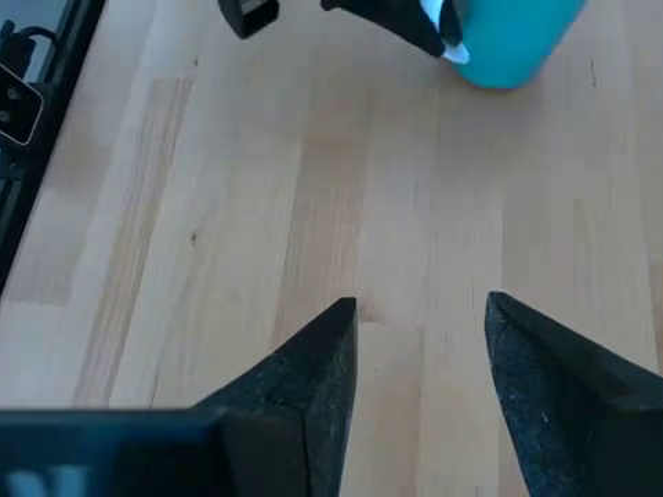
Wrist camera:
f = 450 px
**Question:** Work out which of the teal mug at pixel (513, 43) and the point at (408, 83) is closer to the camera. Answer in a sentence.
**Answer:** Looking at the teal mug at pixel (513, 43) and the point at (408, 83), the camera sits closer to the teal mug at pixel (513, 43).

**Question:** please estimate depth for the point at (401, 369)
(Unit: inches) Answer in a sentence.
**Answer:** The point at (401, 369) lies at roughly 10.5 inches from the camera.

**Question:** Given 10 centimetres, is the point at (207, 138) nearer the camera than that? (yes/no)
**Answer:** no

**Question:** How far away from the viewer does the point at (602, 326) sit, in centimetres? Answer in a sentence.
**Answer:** In camera coordinates, the point at (602, 326) has a depth of 25.8 centimetres.

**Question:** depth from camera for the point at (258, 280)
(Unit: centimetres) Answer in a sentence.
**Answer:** The point at (258, 280) lies at roughly 29.5 centimetres from the camera.

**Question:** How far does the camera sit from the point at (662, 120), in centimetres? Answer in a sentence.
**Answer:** Measured from the camera, the point at (662, 120) is 29.4 centimetres away.

